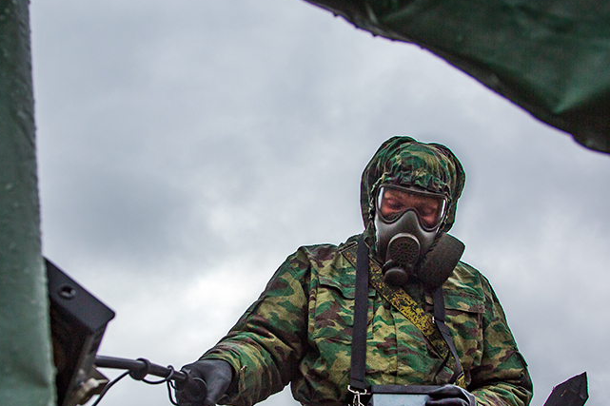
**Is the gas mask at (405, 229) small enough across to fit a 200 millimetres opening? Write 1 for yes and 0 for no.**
1

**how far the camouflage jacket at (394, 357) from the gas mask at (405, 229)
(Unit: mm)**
293 millimetres

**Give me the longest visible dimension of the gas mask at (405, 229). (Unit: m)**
0.222 metres

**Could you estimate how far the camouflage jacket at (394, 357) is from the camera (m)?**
2.182 metres

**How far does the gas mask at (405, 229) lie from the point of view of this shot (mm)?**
2249 millimetres

